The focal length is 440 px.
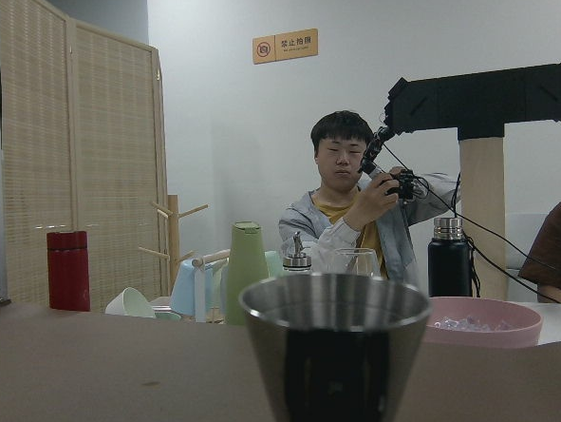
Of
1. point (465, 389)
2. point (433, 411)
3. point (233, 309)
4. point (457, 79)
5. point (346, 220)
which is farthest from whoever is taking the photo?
point (346, 220)

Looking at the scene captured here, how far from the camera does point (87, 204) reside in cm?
165.0

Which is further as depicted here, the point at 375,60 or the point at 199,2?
the point at 199,2

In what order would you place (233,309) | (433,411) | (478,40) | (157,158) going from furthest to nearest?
(478,40) → (157,158) → (233,309) → (433,411)

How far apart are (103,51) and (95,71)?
0.313ft

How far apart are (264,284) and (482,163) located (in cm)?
89.3

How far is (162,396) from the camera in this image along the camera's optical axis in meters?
0.379

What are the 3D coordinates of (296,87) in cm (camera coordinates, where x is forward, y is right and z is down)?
(255.2, 9.4, -71.0)

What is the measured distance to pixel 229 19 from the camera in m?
2.684

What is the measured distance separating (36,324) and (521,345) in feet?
2.141

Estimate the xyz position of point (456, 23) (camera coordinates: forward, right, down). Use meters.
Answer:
(2.248, 0.902, -0.963)

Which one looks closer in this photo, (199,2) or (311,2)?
(311,2)

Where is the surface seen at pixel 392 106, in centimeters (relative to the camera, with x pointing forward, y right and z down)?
(108.7, 27.7, -25.7)

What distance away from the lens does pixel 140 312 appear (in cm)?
80.7

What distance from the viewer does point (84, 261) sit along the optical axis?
0.773 meters

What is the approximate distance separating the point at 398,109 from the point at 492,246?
0.393 meters

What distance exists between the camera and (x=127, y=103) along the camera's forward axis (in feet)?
5.916

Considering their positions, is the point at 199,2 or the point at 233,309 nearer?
the point at 233,309

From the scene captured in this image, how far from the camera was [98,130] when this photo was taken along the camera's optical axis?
168.6 cm

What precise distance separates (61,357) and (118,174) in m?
1.373

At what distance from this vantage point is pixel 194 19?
2773mm

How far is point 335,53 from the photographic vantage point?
2.469 m

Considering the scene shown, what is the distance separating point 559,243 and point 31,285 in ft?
5.475
